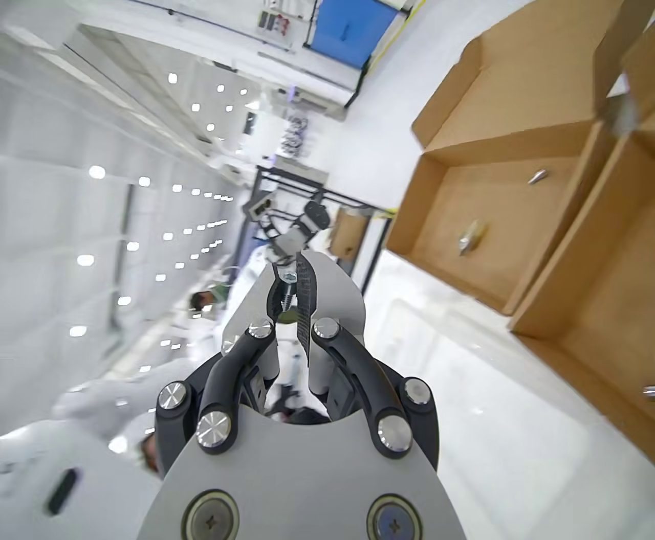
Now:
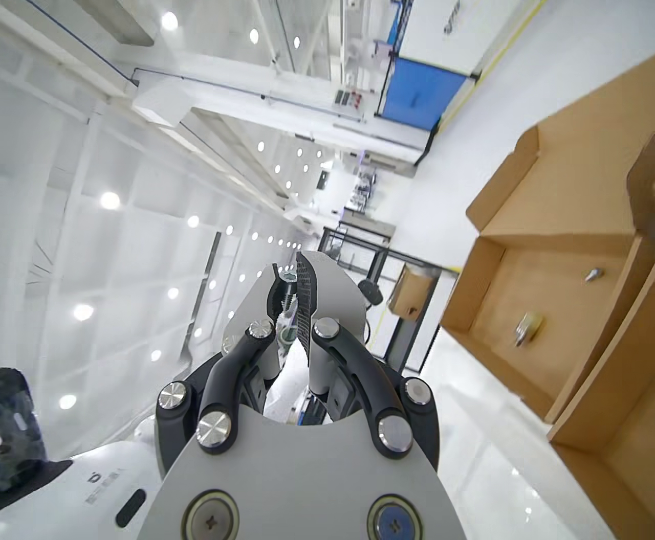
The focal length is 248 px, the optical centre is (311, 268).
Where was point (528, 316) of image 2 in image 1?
[475, 224]
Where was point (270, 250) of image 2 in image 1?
[197, 204]
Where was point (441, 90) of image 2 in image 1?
[373, 23]
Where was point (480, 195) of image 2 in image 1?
[425, 109]
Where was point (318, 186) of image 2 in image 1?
[245, 130]
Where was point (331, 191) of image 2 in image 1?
[260, 136]
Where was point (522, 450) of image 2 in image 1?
[468, 346]
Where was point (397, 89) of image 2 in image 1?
[326, 18]
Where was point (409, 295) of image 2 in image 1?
[345, 237]
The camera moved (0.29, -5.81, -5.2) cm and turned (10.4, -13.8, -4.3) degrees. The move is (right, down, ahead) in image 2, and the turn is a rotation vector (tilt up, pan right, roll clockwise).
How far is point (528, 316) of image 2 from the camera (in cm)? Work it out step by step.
Same point in image 1: (475, 224)
Lens distortion: too large to triangulate
Depth by eye ≈ 38.6 cm
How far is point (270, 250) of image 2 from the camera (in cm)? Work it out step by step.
Same point in image 1: (197, 204)
Lens distortion: small
Without the rotation = (197, 204) rotated by (-10.4, 13.8, 4.3) degrees = (269, 248)
Parallax in y = 248 - 250 = -2 px, too small to triangulate
Depth by eye ≈ 637.9 cm
